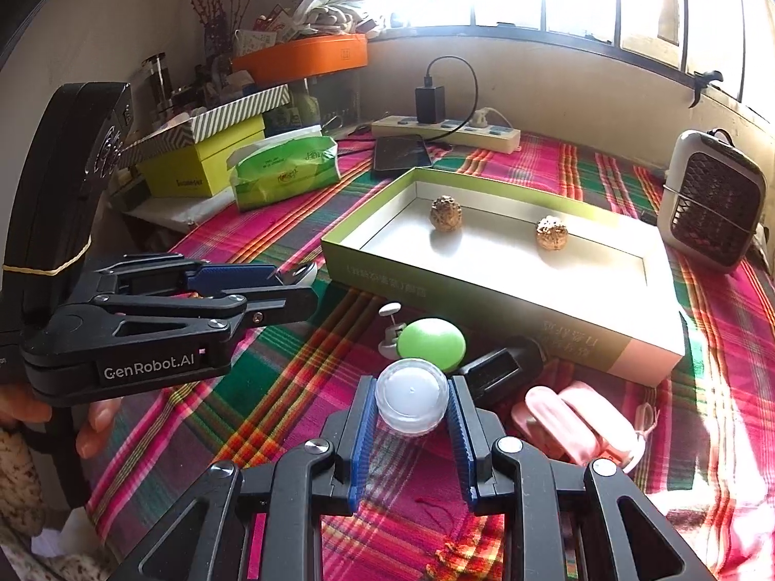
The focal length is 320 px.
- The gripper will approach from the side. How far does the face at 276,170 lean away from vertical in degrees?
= 47
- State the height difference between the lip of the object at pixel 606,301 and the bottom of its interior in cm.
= 3
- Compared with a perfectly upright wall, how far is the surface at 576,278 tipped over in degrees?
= 89
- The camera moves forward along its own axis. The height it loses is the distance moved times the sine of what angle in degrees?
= 43
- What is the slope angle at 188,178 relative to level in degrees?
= 90
